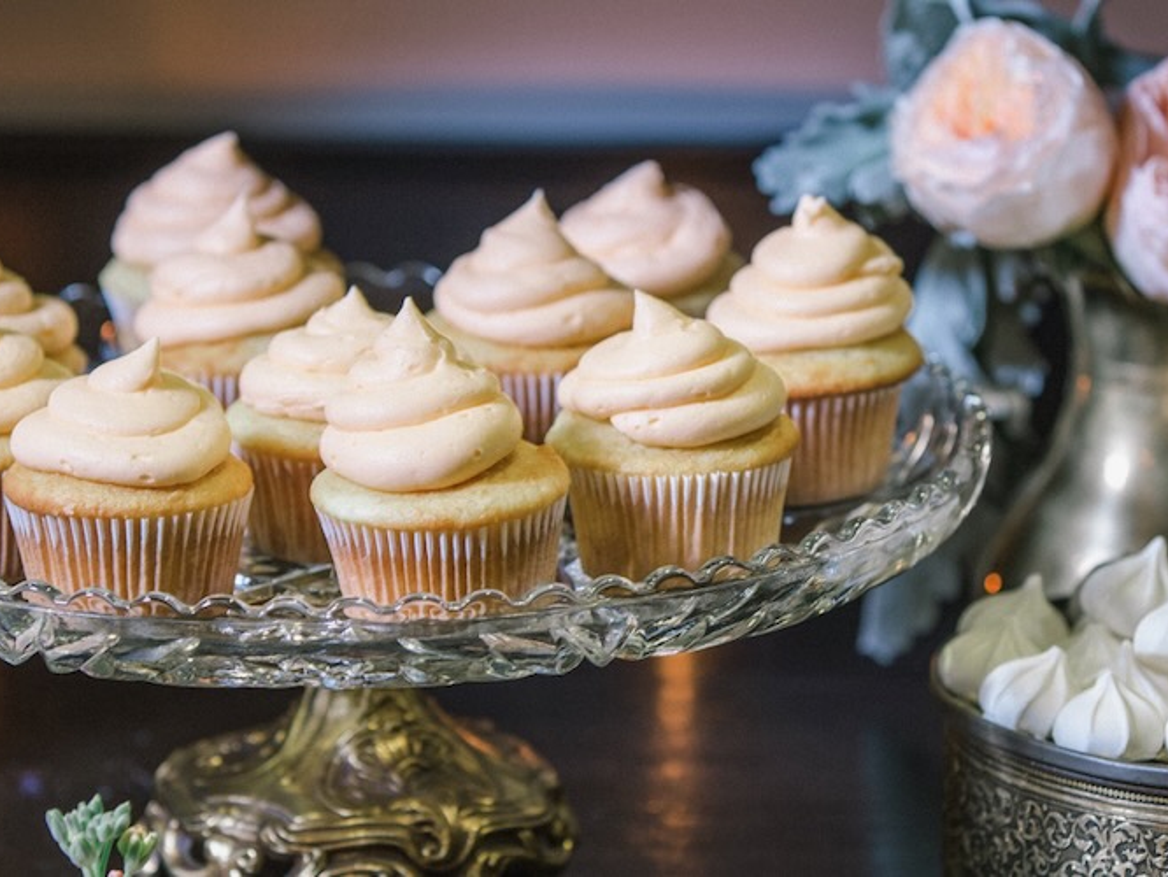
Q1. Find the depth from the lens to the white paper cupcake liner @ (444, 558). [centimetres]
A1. Estimated at 99.7 cm.

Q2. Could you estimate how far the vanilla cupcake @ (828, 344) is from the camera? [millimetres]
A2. Approximately 1110 mm.

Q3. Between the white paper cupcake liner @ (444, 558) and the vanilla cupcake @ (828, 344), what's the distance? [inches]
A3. Roughly 6.5 in.

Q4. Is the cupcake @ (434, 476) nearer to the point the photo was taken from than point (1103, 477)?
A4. Yes.

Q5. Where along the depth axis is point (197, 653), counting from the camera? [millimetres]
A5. About 950 mm.

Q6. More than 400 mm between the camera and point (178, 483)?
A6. Yes.

